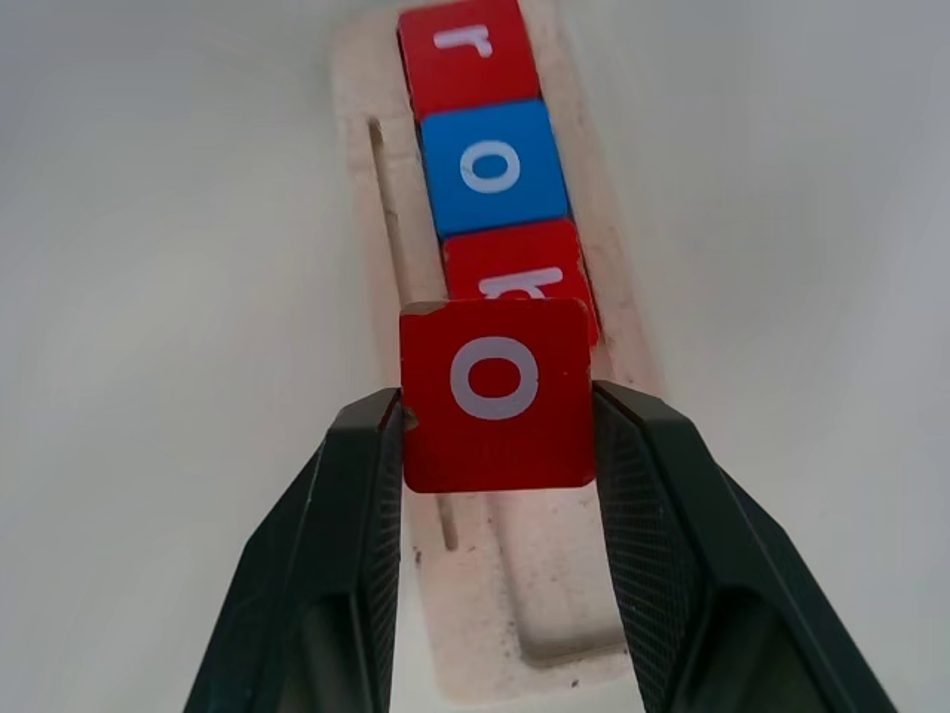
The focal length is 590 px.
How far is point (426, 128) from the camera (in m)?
0.140
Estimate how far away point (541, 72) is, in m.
0.145
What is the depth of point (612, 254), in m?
0.135
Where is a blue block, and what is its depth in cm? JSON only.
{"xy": [493, 164], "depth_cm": 13.7}
